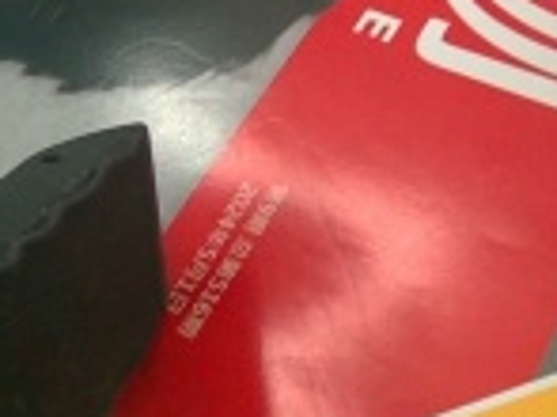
more remote of the spot at (43, 229) and the spot at (414, 297): the spot at (414, 297)
more remote of the spot at (73, 221) and the spot at (267, 195): the spot at (267, 195)
the spot at (358, 183) camera range: 4.1 inches
depth to the spot at (384, 252): 3.9 inches
the spot at (539, 392) distance to camera: 3.4 inches
the spot at (73, 221) ↔ the spot at (539, 392) distance: 2.0 inches
